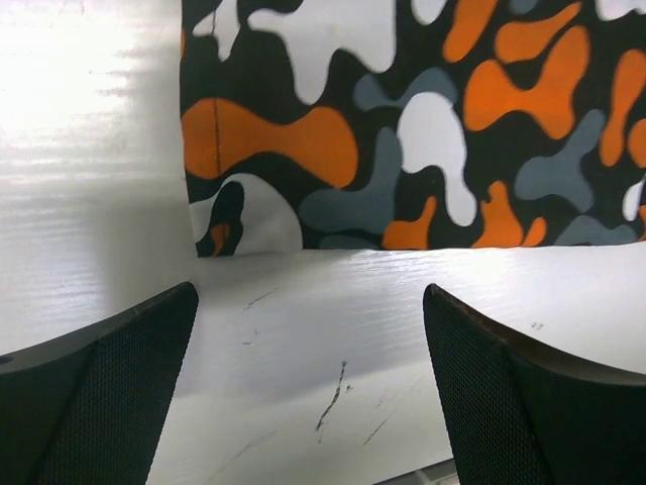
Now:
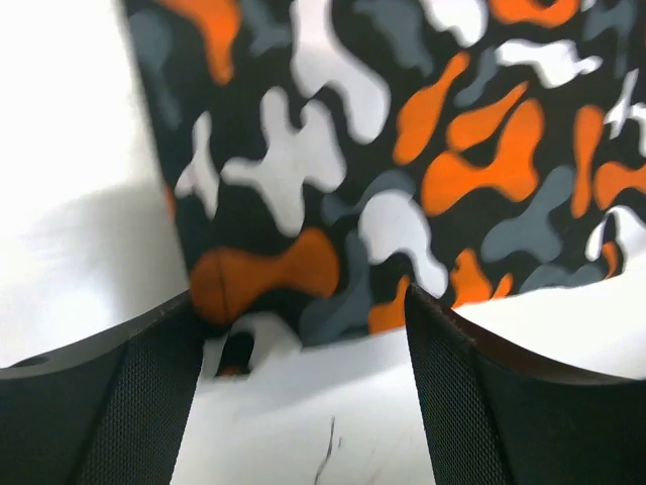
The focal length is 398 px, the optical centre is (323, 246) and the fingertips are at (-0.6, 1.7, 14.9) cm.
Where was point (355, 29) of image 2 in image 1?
out of view
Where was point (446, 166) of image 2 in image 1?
[489, 77]
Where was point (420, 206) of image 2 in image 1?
[459, 118]
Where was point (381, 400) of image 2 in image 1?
[393, 346]
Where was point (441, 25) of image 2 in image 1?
out of view
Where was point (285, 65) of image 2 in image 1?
out of view
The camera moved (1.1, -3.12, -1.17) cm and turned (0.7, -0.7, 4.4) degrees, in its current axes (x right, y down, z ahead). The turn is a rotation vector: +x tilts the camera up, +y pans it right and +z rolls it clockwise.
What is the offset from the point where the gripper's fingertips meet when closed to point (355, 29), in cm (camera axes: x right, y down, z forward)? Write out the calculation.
Match in image 1: out of view, so can't triangulate
Depth by eye ≈ 13.9 cm
Right of the camera = (x - centre x) * depth / focal length = (355 - 323) * 13.9 / 398 = 1.1 cm
Down from the camera = (y - centre y) * depth / focal length = (29 - 246) * 13.9 / 398 = -7.6 cm
Offset = (right, down, depth) - fingertips = (1.1, -7.6, 13.9) - (-0.6, 1.7, 14.9) = (1.7, -9.3, -1.0) cm
Between the fingers? no
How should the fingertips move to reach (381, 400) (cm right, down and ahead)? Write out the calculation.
Match in image 1: (393, 346)
Lens distortion: small
Corrected for the turn = (393, 346) rotated by (-0.7, 0.7, -4.4) degrees = (406, 346)
Parallax in y = 346 - 400 = -54 px
Pixels from centre = 346 - 246 = 100 px
Depth = (focal length * move down - pixels from centre * move ahead) / parallax = (398 * (-3.12) - 100 * (-1.17)) / (-54) = (-1241.76 - (-117)) / (-54) = -1124.76 / (-54) = 20.8 cm
Right of the camera = (x - centre x) * depth / focal length = (381 - 323) * 20.8 / 398 = 3.0 cm
Down from the camera = (y - centre y) * depth / focal length = (400 - 246) * 20.8 / 398 = 8.0 cm
Offset = (right, down, depth) - fingertips = (3.0, 8.0, 20.8) - (-0.6, 1.7, 14.9) = (3.6, 6.3, 5.9) cm
Between the fingers? no
